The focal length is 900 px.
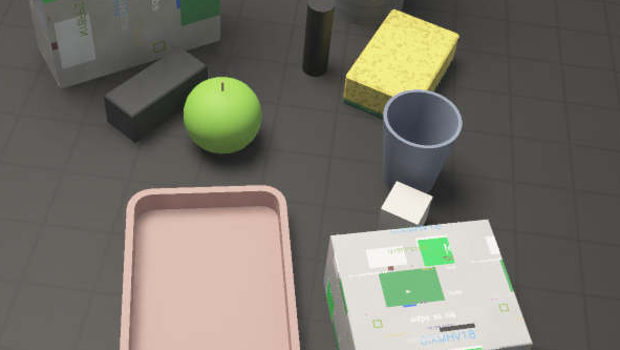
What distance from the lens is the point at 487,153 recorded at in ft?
2.75

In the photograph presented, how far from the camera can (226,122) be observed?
77.1cm

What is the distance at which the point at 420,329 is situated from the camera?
64.0 cm

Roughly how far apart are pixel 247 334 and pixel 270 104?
0.25m

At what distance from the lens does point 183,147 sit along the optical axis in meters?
0.82

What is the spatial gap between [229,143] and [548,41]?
0.38 meters

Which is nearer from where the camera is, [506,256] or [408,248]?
[408,248]

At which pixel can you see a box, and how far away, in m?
(423, 312), 0.649 m

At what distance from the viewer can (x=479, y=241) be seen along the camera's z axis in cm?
69.2

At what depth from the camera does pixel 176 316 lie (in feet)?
2.32

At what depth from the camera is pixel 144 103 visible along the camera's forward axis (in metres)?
0.80

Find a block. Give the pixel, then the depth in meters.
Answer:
[154, 94], 0.807 meters

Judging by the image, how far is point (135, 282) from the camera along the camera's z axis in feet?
2.37

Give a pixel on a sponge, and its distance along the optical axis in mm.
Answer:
(399, 62), 854 mm

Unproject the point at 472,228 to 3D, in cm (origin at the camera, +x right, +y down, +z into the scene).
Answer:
(12.7, 4.2, 69.9)

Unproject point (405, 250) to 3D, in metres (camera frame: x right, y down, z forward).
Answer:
(0.073, 0.057, 0.682)

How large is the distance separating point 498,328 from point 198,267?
24.6 cm

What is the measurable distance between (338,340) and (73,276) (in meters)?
0.22
